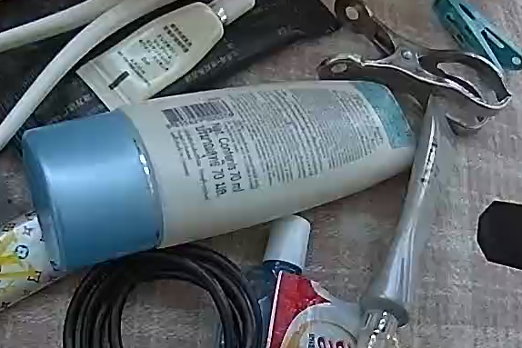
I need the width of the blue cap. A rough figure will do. 3 centimetres
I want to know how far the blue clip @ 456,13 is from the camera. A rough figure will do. 24 centimetres
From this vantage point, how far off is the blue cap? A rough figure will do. 14 centimetres
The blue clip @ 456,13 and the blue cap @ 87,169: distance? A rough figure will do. 20 centimetres
